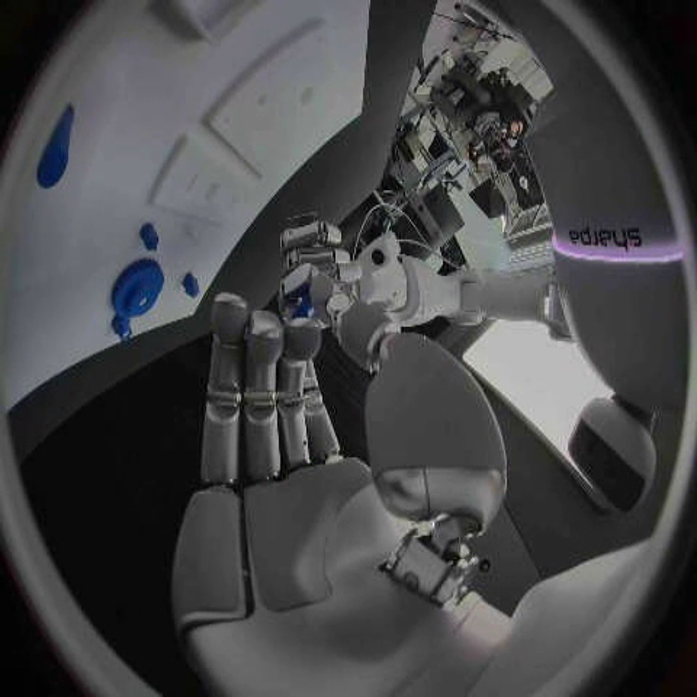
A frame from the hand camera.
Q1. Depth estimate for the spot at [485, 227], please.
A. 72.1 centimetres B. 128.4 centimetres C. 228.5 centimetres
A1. C.

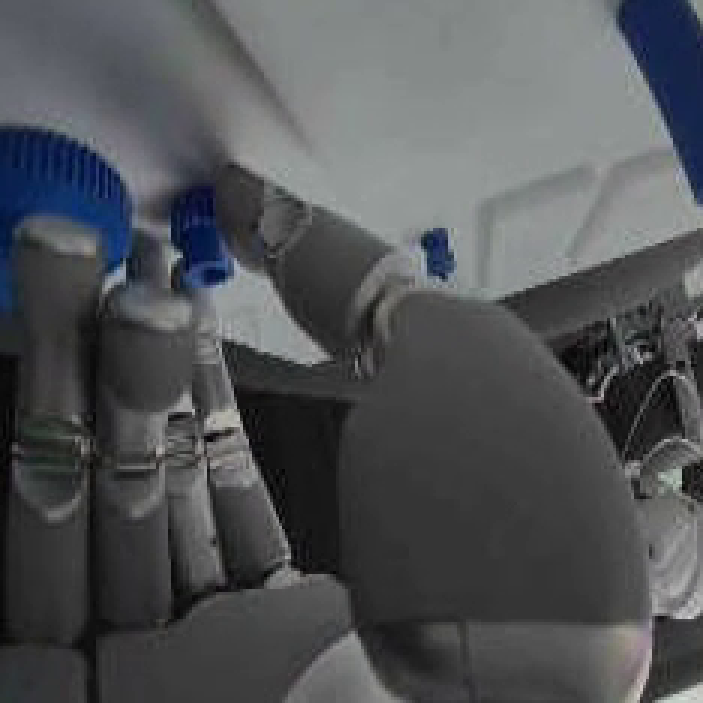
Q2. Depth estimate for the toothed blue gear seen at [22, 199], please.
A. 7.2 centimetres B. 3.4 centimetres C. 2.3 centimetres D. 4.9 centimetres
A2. A.

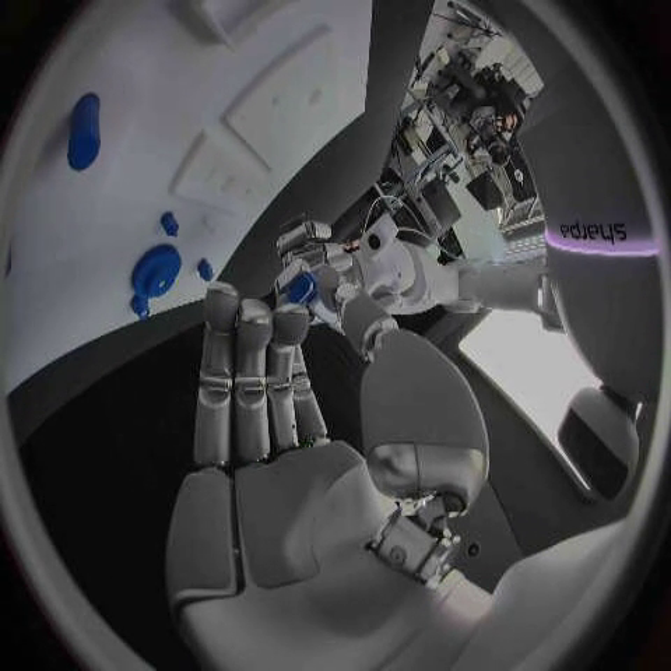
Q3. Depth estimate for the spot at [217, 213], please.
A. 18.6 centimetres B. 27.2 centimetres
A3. A.

